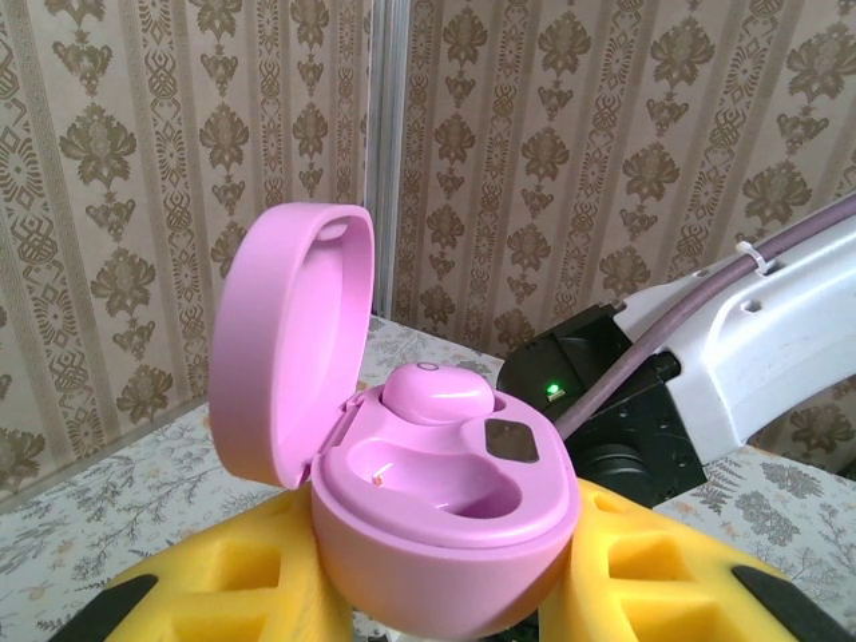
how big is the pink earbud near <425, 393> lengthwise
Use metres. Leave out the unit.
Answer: 0.021
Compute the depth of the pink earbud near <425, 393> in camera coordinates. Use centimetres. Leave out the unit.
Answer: 9.3
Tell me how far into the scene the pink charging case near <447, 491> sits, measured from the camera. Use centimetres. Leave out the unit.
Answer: 8.0
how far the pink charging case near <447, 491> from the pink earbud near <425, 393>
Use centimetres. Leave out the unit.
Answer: 1.9
